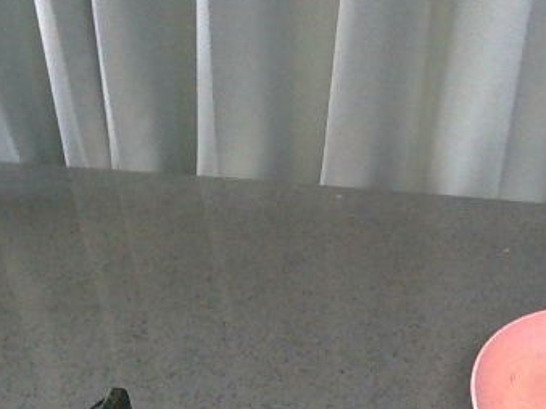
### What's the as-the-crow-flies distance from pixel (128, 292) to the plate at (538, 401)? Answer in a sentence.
A straight line from pixel (128, 292) to the plate at (538, 401) would be 354 millimeters long.

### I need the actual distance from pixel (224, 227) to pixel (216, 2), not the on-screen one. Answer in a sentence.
Pixel (224, 227) and pixel (216, 2) sit about 228 millimeters from each other.

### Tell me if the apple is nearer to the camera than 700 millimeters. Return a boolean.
I can't spot any apple.

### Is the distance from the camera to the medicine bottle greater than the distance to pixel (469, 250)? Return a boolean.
No medicine bottle in view, so I can't say.

